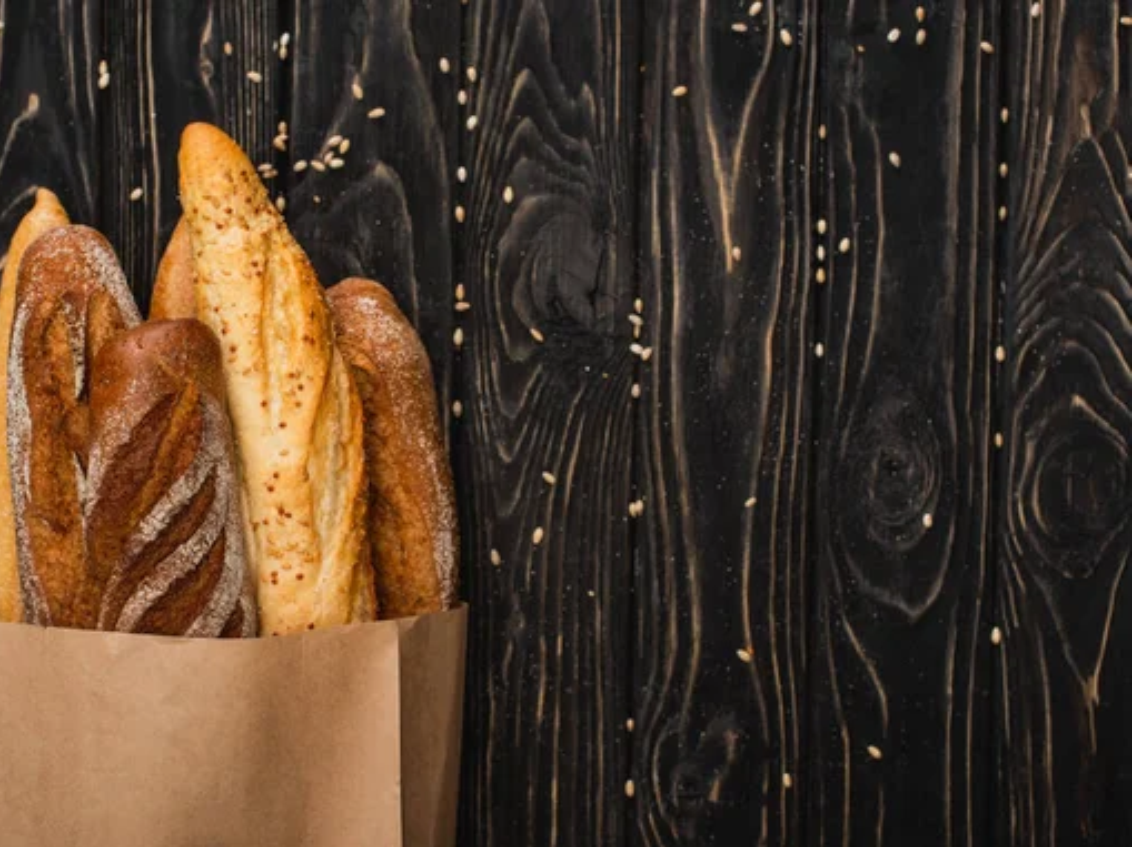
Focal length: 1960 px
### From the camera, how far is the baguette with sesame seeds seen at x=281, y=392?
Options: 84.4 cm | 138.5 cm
84.4 cm

